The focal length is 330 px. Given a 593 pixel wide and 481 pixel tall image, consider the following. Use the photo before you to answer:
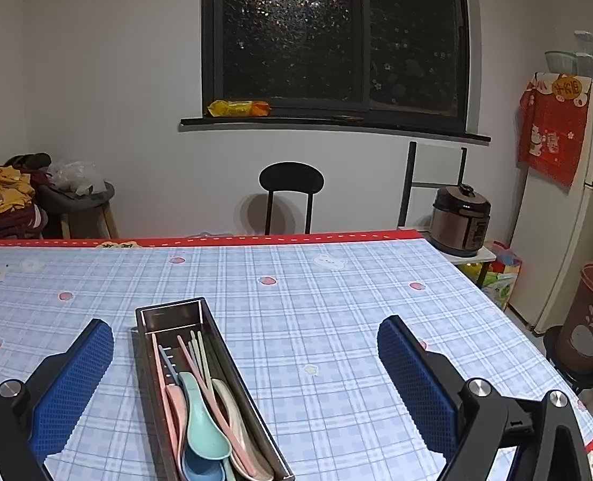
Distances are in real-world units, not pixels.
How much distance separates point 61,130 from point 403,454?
157.4 cm

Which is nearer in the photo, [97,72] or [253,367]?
[253,367]

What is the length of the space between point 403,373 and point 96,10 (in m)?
1.571

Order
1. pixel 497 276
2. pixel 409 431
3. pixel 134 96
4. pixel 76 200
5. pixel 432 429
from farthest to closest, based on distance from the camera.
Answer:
pixel 497 276 > pixel 134 96 > pixel 76 200 > pixel 409 431 > pixel 432 429

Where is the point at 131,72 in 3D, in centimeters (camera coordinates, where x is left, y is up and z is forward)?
(66.2, 70.1, 110.2)

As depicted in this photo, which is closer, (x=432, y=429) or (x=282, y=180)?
(x=432, y=429)

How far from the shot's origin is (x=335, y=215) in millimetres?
1565

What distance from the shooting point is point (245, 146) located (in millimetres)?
1340

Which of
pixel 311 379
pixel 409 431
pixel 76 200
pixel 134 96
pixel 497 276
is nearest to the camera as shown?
pixel 409 431

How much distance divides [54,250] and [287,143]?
3.390ft

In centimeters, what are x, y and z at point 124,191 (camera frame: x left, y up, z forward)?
(74.9, 21.3, 129.0)

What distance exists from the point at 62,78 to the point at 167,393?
141.2 cm

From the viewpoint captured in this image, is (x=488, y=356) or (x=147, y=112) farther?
(x=147, y=112)

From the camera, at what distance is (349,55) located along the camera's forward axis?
1375 millimetres

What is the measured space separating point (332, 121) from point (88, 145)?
1.080 m

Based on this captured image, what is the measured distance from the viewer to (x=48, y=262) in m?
0.537

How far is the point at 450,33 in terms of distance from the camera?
1413 mm

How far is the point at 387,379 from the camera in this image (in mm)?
375

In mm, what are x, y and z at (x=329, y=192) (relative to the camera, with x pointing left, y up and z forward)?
(-153, 221, 1507)

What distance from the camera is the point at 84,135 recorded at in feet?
3.768

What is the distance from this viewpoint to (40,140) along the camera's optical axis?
1.093 metres

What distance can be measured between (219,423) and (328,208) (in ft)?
4.347

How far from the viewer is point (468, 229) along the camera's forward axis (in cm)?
128.4
